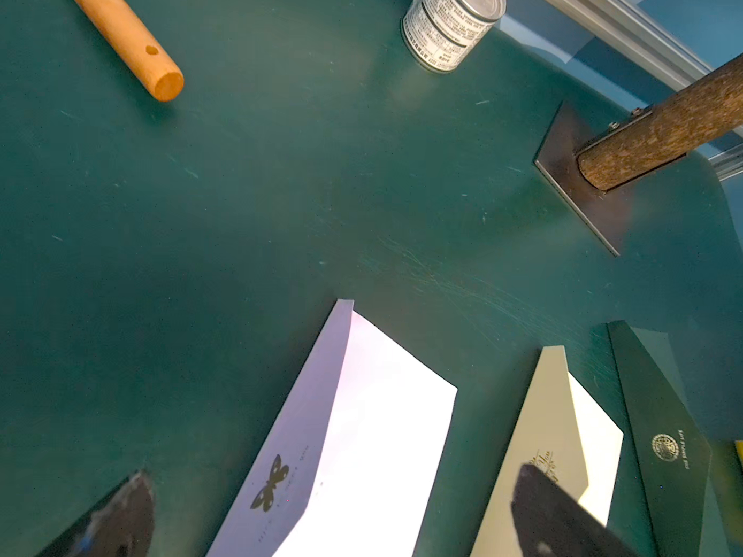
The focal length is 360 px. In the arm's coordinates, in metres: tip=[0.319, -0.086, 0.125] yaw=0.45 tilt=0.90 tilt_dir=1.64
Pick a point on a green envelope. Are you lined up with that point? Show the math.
Green envelope: pixel (674, 451)
Spot straight below the gripper: (244, 433)
Gap right in the image ~ 0.352 m
Gap up in the image ~ -0.025 m
Image right, in the arm's axes = (cos(yaw), sin(yaw)) = (cos(0.45), sin(0.45)) = (0.900, 0.435)
Image up, in the arm's axes = (-sin(yaw), cos(yaw)) = (-0.435, 0.900)
Move = gap right * image right + gap up * image up = 0.352 * (0.900, 0.435) + (-0.025) * (-0.435, 0.900) = (0.328, 0.131) m
New position = tip + move = (0.319, -0.086) + (0.328, 0.131) = (0.647, 0.045) m
Distance to move = sqrt(0.328**2 + 0.131**2) = 0.353 m
Lined up (within 0.02 m)? 0.353 >= 0.02, so no
